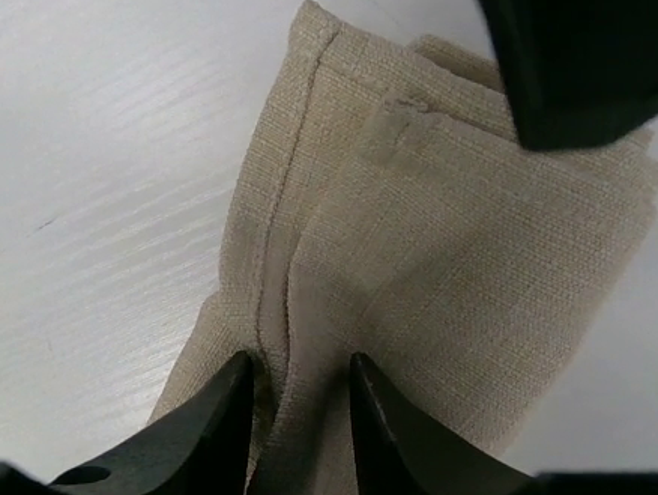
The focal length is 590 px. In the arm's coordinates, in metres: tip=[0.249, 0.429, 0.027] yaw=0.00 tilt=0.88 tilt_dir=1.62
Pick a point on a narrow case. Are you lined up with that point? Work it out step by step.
Narrow case: at (472, 239)
Going straight down, the gripper lands at: (297, 369)
Offset right in the picture ≈ 0.043 m
Offset up in the picture ≈ 0.033 m
Picture right, in the arm's axes = (cos(yaw), sin(yaw)) = (cos(0.00), sin(0.00)) = (1.000, 0.000)
Picture up, in the arm's axes = (-sin(yaw), cos(yaw)) = (0.000, 1.000)
Move = offset right * picture right + offset up * picture up = 0.043 * (1.000, 0.000) + 0.033 * (0.000, 1.000) = (0.043, 0.033) m
New position = tip + move = (0.249, 0.429) + (0.043, 0.033) = (0.292, 0.462) m
Distance to move = sqrt(0.043^2 + 0.033^2) = 0.054 m
Lined up (within 0.02 m)? 0.054 >= 0.02, so no
